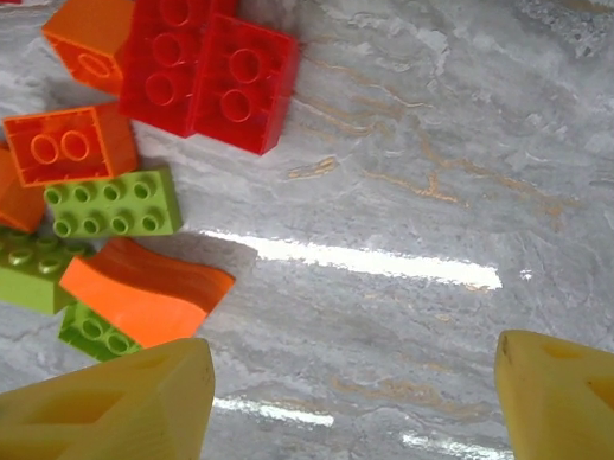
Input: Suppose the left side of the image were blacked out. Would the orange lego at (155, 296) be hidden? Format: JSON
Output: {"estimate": "yes"}
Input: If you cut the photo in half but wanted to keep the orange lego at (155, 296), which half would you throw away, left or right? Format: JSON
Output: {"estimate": "right"}
